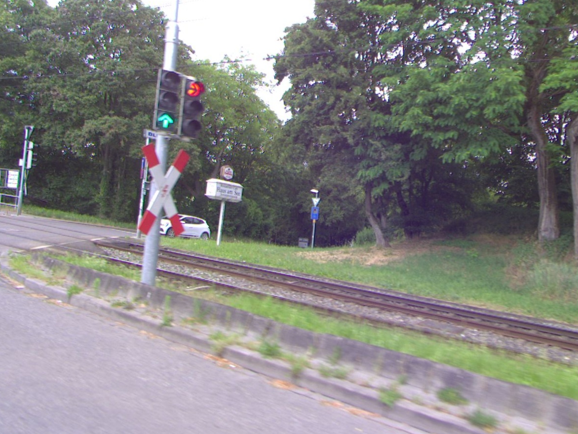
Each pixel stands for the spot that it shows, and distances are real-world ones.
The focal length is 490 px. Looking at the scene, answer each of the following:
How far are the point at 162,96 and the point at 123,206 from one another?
7597mm

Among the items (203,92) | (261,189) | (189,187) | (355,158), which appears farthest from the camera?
(261,189)

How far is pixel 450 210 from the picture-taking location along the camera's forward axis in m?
26.2

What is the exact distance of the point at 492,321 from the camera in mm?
11002

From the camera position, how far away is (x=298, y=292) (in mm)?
12505

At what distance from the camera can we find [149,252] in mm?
18216

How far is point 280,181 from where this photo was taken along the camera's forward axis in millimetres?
46524

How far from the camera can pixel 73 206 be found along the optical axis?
34.9 meters

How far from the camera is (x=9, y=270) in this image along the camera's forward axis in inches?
364

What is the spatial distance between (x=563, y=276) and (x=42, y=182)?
3196cm

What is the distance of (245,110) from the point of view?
3948 cm

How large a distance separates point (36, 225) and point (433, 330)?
18541 millimetres

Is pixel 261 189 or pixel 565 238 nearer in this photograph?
pixel 565 238

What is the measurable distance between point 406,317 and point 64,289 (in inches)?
260

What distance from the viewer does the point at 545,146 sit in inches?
702

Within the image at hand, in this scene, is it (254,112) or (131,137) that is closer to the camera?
(131,137)

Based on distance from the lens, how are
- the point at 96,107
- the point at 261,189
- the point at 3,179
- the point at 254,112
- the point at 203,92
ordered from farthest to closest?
the point at 261,189 → the point at 254,112 → the point at 3,179 → the point at 96,107 → the point at 203,92

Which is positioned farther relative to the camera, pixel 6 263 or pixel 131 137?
pixel 131 137

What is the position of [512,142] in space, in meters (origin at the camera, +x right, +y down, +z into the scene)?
(8.31, -2.68, 17.26)

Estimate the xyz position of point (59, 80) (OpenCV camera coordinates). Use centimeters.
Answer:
(-1292, -748, 3018)

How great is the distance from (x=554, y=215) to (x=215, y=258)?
12474 millimetres

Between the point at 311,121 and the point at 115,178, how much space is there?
20204 millimetres

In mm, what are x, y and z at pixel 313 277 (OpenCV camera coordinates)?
(786, 1793, 15104)
